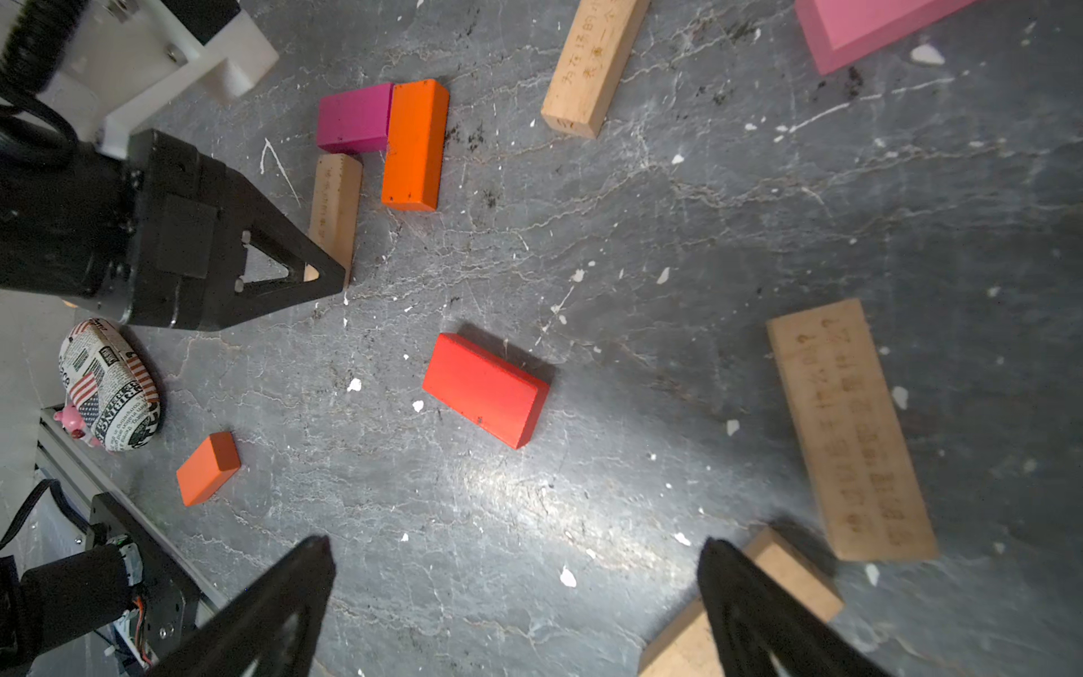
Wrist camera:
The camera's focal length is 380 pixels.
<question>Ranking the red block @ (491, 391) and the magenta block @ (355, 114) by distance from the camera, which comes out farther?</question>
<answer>magenta block</answer>
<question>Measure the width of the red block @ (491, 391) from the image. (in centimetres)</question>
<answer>3.1</answer>
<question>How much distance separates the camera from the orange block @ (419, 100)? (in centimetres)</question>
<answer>20.1</answer>
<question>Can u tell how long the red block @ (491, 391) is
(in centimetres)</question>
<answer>6.2</answer>
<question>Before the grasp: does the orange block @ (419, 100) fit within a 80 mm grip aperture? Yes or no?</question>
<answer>Yes</answer>
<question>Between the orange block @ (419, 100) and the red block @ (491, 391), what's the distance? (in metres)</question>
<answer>0.148</answer>
